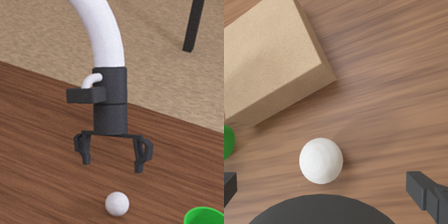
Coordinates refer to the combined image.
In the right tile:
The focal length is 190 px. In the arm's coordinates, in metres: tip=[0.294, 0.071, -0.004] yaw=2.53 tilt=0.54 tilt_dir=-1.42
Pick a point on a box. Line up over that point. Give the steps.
Box: pixel (269, 59)
Where the gripper would land: (353, 171)
Error right in the image ≈ -0.079 m
Error up in the image ≈ 0.120 m
Image right, in the arm's axes = (cos(yaw), sin(yaw)) = (cos(2.53), sin(2.53)) = (-0.819, 0.574)
Image up, in the arm's axes = (-sin(yaw), cos(yaw)) = (-0.574, -0.819)
Move = error right × image right + error up × image up = -0.079 × (-0.819, 0.574) + 0.120 × (-0.574, -0.819) = (-0.004, -0.144) m
New position = tip + move = (0.294, 0.071) + (-0.004, -0.144) = (0.290, -0.073) m
Length of the move = √((-0.004)² + (-0.144)²) = 0.144 m
Lined up before moving (within 0.02 m)? 0.144 ≥ 0.02, so no
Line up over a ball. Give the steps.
Ball: pixel (321, 160)
Where the gripper would land: (353, 171)
Error right in the image ≈ -0.019 m
Error up in the image ≈ 0.011 m
Image right, in the arm's axes = (cos(yaw), sin(yaw)) = (cos(2.53), sin(2.53)) = (-0.819, 0.574)
Image up, in the arm's axes = (-sin(yaw), cos(yaw)) = (-0.574, -0.819)
Move = error right × image right + error up × image up = -0.019 × (-0.819, 0.574) + 0.011 × (-0.574, -0.819) = (0.009, -0.020) m
New position = tip + move = (0.294, 0.071) + (0.009, -0.020) = (0.303, 0.051) m
Length of the move = √(0.009² + (-0.020)²) = 0.022 m
Lined up before moving (within 0.02 m)? 0.022 ≥ 0.02, so no
